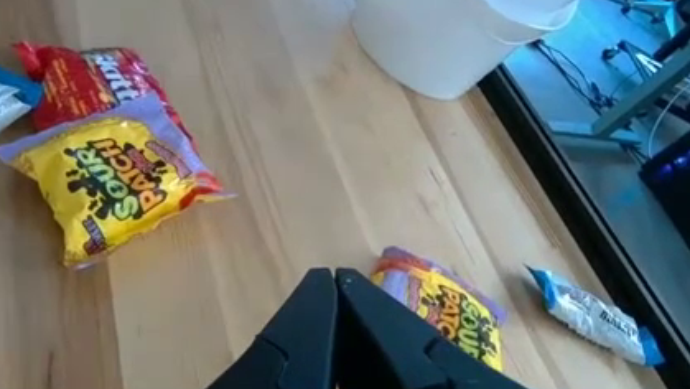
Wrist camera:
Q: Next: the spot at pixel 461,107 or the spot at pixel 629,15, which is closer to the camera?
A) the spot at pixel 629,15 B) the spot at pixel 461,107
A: B
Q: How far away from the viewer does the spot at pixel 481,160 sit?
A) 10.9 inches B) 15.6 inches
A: B
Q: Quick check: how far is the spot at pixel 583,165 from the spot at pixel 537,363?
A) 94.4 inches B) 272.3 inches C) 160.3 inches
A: A
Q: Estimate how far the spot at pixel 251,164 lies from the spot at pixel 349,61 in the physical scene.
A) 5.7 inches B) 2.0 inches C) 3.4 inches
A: A
